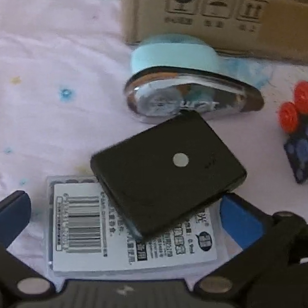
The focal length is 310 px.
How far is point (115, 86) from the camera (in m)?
0.20
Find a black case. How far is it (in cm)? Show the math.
Pixel: (168, 171)
Edges: (111, 204), (220, 139)
Span in pixels = sqrt((220 - 111)^2 + (204 - 139)^2) = 127 px
Physical span: about 6.6 cm
Distance from the camera = focal length * physical span / span in pixels = 310 * 6.6 / 127 = 16.1 cm
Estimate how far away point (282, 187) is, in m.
0.16
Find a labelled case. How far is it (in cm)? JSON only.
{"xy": [87, 237], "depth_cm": 14.5}
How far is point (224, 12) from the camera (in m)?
0.19
